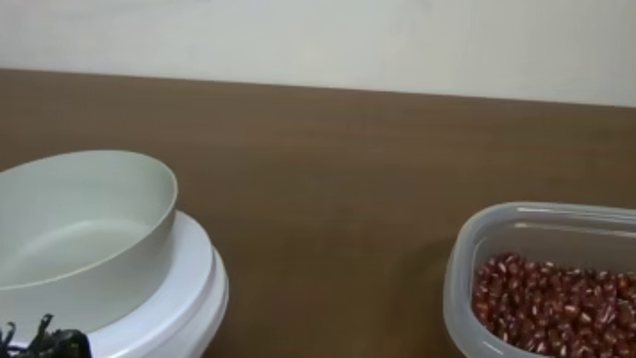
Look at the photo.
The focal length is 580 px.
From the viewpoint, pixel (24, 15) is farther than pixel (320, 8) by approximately 10.8 centimeters.
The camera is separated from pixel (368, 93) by 62.7 centimeters.
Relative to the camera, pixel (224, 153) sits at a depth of 53.3 centimeters.
